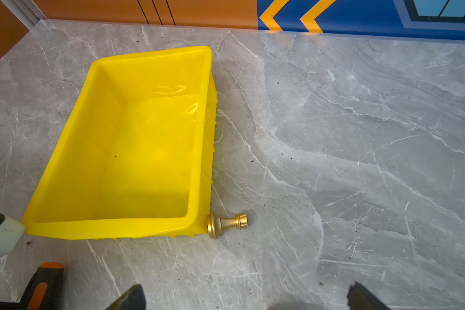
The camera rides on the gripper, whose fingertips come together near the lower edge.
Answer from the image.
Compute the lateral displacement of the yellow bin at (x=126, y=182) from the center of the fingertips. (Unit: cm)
left by 17.0

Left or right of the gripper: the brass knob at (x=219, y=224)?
left

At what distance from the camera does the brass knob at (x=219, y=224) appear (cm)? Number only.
23.8

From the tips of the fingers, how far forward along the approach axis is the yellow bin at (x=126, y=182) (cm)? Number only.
20.2

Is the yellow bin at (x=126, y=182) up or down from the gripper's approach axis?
down

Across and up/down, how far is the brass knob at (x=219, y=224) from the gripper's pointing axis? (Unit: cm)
left by 2.9, then down by 6.6

